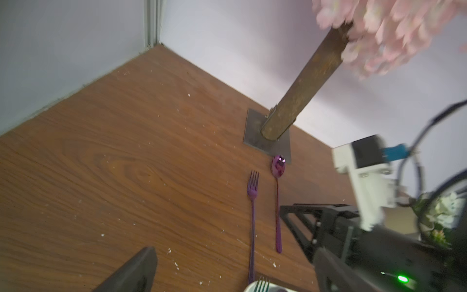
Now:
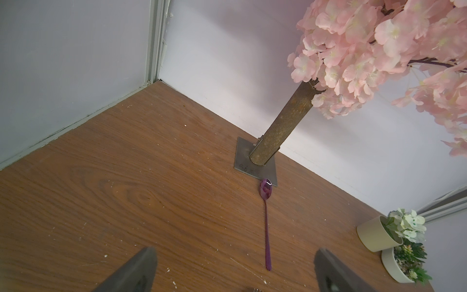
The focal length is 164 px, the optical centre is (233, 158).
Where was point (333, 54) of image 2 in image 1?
out of view
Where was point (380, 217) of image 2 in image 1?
[409, 199]
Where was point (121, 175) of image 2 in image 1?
[119, 150]
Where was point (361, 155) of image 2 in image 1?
[392, 128]
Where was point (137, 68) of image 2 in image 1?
[133, 29]
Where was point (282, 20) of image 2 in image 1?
out of view
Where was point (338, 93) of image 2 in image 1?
[380, 41]
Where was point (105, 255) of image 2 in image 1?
[102, 234]
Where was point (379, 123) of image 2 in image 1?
[422, 89]
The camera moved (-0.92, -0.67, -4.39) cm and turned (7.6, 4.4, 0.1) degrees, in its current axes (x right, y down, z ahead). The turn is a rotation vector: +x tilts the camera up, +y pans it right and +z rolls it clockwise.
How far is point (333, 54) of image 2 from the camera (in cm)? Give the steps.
Match in image 1: out of view, so can't triangulate
Estimated depth ≈ 25.0 cm
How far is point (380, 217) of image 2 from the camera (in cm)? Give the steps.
Match in image 1: (409, 199)
Lens distortion: small
With the camera's turn undone = (409, 199) rotated by (-7.6, -4.4, -0.1) degrees = (390, 219)
Shift in x = 390 − 380 = 10 px
Pixels from centre = 390 − 233 = 157 px
Depth = (focal length × move right − pixels from centre × move ahead) / shift = (164 × (-0.92) − 157 × (-4.39)) / 10 = (-150.88 − (-689.23)) / 10 = 538.35 / 10 = 53.8 cm
